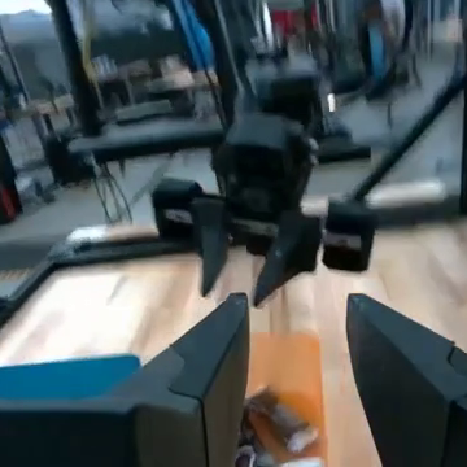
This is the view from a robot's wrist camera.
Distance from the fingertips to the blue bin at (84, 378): 0.366 metres.
